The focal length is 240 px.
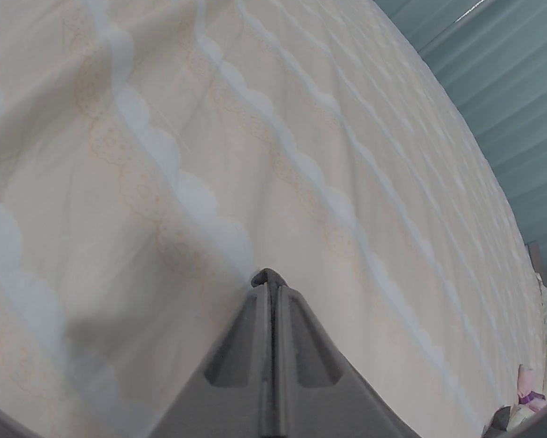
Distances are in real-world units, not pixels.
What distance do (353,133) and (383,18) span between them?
77.4 cm

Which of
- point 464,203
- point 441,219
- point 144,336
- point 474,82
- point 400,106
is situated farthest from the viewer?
point 474,82

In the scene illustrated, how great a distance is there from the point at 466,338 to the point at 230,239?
0.973ft

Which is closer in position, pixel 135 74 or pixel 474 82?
pixel 135 74

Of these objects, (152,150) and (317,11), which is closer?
(152,150)

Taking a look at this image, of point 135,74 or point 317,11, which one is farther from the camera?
point 317,11

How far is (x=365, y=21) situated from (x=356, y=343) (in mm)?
608

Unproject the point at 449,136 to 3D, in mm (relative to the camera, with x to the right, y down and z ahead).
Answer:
(390, -165, 445)

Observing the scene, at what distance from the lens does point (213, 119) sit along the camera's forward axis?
0.124 meters

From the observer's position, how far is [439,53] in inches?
33.79

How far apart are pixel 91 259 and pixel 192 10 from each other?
6.99 inches

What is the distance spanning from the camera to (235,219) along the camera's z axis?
11.7cm

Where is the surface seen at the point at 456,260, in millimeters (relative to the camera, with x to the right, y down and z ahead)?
(221, 59, 259)

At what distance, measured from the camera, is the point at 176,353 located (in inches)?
3.45

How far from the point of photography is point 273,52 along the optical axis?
0.577 feet

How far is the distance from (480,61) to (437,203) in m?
1.139

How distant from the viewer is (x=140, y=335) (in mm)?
82

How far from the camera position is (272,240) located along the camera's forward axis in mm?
125

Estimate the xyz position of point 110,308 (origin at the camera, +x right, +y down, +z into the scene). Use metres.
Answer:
(-0.058, 0.035, 0.079)

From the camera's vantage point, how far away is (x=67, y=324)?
69mm

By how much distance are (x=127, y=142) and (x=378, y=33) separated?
60.4 cm

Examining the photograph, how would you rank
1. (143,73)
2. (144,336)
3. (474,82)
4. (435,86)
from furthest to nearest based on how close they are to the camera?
(474,82) > (435,86) > (143,73) > (144,336)

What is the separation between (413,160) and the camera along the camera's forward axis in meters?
0.265
